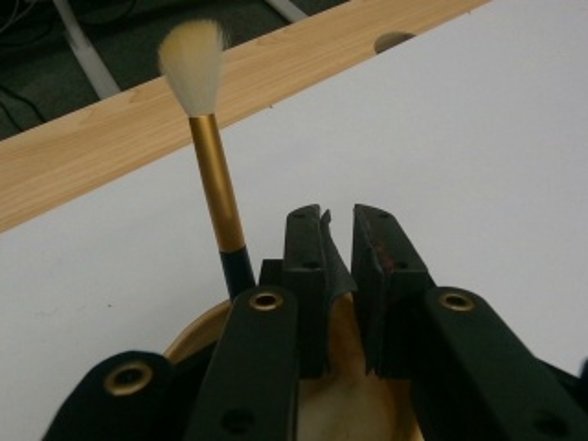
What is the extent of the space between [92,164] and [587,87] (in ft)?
1.188

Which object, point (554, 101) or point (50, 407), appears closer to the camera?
point (50, 407)

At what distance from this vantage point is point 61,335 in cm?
19.2

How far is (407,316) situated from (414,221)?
0.157 meters

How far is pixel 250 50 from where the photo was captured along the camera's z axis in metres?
0.345

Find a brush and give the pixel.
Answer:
[214,184]

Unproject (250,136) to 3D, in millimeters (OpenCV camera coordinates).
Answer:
(-28, -55, 263)

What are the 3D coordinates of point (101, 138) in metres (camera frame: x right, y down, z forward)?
(-0.139, -0.059, 0.288)

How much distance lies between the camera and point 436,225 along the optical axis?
22.7 centimetres

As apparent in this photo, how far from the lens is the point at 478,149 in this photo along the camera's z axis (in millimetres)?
259

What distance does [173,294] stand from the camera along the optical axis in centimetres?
20.3

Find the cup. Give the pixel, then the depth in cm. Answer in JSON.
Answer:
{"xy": [193, 335], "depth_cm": 9.3}

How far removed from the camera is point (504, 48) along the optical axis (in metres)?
0.316

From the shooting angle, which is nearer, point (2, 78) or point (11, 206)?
point (11, 206)

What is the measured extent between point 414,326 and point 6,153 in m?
0.310

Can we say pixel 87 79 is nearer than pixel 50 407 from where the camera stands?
No

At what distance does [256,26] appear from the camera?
153.2cm

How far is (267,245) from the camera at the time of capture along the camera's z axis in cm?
21.9

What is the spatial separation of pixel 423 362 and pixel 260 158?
19.6 cm
